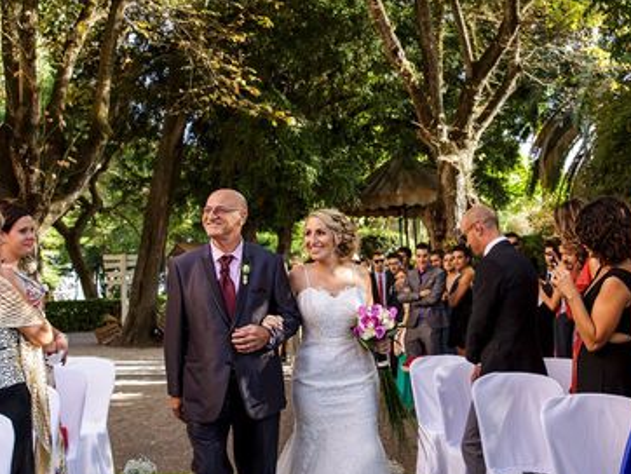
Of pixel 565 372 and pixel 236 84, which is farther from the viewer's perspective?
pixel 236 84

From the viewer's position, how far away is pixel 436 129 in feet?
47.6

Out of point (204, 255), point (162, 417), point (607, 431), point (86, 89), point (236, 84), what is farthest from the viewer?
point (86, 89)

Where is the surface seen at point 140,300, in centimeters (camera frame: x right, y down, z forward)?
(-429, 156, 2301)

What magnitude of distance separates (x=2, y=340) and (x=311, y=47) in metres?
17.8

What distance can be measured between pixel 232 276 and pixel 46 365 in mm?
1208

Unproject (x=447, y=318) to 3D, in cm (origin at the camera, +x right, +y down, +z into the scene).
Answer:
(167, 103, 1192)

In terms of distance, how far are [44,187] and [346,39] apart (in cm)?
1054

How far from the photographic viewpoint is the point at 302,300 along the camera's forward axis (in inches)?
218

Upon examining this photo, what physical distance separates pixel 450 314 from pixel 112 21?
20.6ft

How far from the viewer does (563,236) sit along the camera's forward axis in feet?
18.2

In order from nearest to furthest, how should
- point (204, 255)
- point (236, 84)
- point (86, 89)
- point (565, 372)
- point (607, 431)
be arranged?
point (607, 431), point (204, 255), point (565, 372), point (236, 84), point (86, 89)

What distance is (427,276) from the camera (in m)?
12.2

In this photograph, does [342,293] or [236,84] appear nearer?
[342,293]

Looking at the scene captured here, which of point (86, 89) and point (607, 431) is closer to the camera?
point (607, 431)

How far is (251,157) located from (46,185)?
8.92 m

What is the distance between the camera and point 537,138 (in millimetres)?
29092

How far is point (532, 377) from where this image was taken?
17.7 feet

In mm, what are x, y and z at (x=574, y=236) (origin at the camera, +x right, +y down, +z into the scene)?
(1480, -5, 5366)

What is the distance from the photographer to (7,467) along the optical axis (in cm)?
388

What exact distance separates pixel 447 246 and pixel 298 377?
809 centimetres

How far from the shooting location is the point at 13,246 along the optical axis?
485cm

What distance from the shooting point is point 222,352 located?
5208mm
